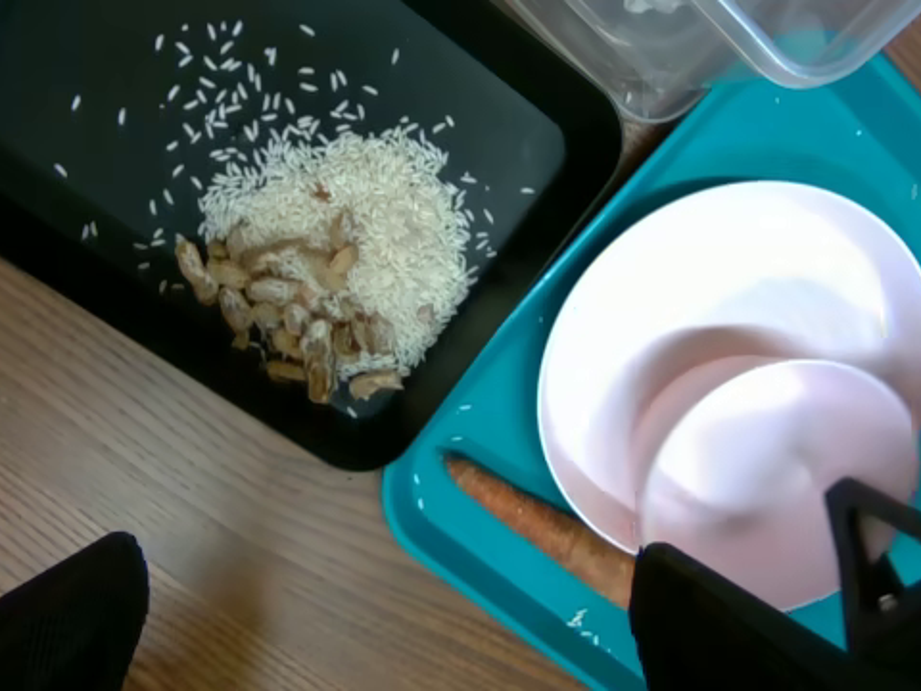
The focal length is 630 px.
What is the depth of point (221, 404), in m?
0.303
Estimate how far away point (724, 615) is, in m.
0.071
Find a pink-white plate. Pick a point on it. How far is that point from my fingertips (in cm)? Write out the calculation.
Where the fingertips would meet: pixel (385, 567), depth ≈ 9.5 cm
Pink-white plate: pixel (762, 271), depth ≈ 28.5 cm
Forward = object depth - fingertip depth = 28.5 - 9.5 = 19.0 cm
Right of the fingertips ≈ 17.2 cm
Down from the fingertips ≈ -6.8 cm
Total distance = √(forward² + right² + down²) = √(19.0² + 17.2² + (-6.8)²) = 26.5 cm
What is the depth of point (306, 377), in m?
0.288
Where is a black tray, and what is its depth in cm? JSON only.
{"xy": [515, 96], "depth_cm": 27.0}
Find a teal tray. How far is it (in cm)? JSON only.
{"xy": [852, 137], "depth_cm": 28.0}
